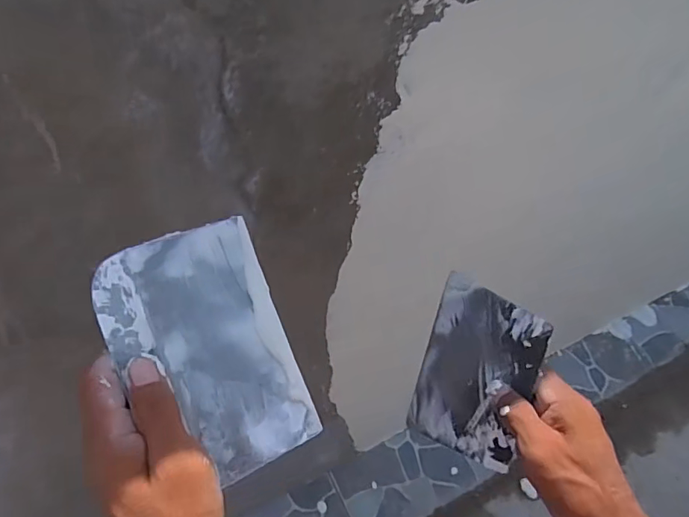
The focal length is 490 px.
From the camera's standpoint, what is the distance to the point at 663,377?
37.36 inches

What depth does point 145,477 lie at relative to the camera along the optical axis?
0.783 feet

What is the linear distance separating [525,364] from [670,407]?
0.76 m

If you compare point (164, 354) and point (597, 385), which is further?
point (597, 385)

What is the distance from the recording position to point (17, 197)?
0.35 metres

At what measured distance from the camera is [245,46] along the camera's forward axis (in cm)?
35.4

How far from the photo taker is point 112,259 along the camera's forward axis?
279mm

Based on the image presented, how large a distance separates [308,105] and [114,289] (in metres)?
0.22

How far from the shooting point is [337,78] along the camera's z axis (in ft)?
1.32

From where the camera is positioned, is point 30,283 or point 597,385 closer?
point 30,283

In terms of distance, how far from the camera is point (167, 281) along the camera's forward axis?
289 millimetres

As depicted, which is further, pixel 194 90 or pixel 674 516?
pixel 674 516

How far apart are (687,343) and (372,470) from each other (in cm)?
72.3

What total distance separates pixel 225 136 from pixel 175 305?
0.526 ft

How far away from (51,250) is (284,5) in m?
0.26

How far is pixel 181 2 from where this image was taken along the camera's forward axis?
0.32 metres

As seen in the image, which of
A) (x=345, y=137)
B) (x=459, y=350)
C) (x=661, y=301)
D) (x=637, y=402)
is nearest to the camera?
(x=459, y=350)

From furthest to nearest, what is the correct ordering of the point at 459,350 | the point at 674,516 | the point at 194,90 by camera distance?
1. the point at 674,516
2. the point at 459,350
3. the point at 194,90

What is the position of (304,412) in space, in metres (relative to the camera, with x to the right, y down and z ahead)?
(-0.025, 0.096, 0.306)

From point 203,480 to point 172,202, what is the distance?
0.23 metres

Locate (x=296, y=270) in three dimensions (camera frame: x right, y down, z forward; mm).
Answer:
(-51, 12, 524)

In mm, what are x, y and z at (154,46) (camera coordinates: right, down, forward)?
(-126, -141, 327)

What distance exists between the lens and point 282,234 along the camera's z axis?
0.48 m
